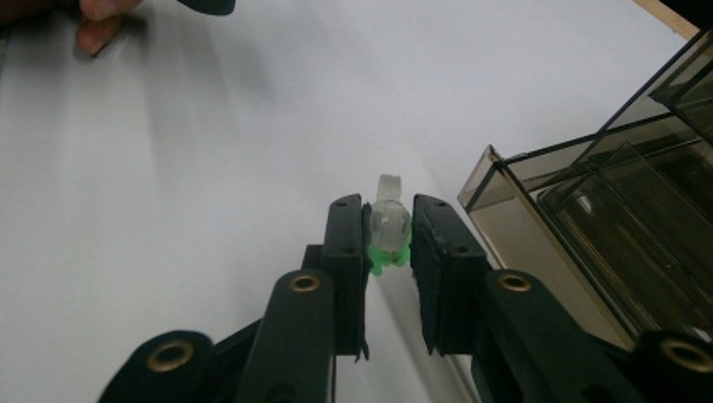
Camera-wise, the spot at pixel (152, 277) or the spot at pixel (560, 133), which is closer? the spot at pixel (152, 277)
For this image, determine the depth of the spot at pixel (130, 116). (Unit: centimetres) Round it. about 18 centimetres
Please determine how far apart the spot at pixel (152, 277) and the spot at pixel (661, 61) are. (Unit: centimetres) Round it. about 39 centimetres
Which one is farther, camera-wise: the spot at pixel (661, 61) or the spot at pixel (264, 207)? the spot at pixel (661, 61)
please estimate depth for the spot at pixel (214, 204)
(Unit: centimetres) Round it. about 16 centimetres
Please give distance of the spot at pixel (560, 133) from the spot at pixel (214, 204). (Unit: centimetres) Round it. about 20 centimetres
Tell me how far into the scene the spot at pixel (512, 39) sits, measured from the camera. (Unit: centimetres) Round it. about 28 centimetres
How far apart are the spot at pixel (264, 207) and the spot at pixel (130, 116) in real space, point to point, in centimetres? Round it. about 8 centimetres
